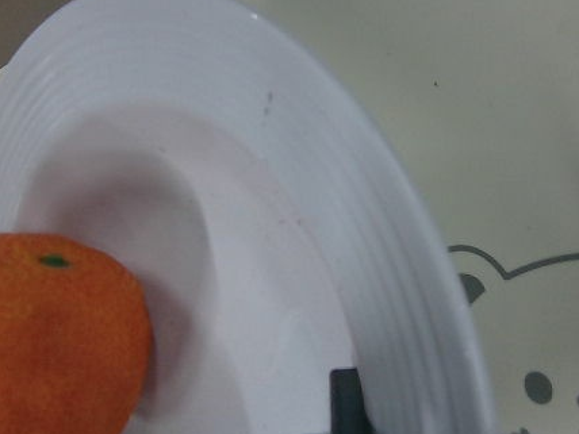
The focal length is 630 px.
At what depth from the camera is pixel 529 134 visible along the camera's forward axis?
0.204 meters

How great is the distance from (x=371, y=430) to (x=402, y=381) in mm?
13

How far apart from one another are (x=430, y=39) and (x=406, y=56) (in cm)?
1.1

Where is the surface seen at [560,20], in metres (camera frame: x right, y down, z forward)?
(0.087, -0.063, 0.196)

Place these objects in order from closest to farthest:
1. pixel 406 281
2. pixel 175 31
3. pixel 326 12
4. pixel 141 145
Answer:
pixel 406 281, pixel 175 31, pixel 141 145, pixel 326 12

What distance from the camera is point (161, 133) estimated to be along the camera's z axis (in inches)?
7.06

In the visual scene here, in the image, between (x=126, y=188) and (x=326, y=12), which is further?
(x=326, y=12)

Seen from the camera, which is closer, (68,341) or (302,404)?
(302,404)

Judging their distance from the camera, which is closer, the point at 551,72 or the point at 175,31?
the point at 175,31

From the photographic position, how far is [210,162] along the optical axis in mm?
175

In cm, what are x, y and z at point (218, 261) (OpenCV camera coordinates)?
(-2.2, 1.4, 19.5)

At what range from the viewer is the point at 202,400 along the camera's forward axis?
0.684 feet

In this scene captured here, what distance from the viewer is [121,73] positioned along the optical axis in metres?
0.176

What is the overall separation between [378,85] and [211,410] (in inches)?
5.07

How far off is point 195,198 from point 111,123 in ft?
0.107

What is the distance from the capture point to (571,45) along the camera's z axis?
0.194 metres

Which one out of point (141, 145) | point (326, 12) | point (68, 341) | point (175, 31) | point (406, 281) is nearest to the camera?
point (406, 281)

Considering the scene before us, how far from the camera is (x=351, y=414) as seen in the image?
13.5 centimetres

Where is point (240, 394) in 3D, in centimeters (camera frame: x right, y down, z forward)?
(-1.5, 5.5, 20.0)

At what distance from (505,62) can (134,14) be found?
0.121 meters

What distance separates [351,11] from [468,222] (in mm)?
93

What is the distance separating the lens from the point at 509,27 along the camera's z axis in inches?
8.08

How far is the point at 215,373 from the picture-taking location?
205 mm
